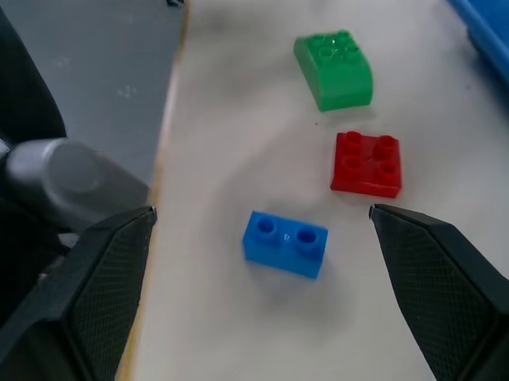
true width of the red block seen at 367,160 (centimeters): 3.4
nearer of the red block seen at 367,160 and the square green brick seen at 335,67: red block
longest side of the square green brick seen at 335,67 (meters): 0.054
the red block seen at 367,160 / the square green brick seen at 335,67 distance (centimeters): 6.8
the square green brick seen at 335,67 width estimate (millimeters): 38
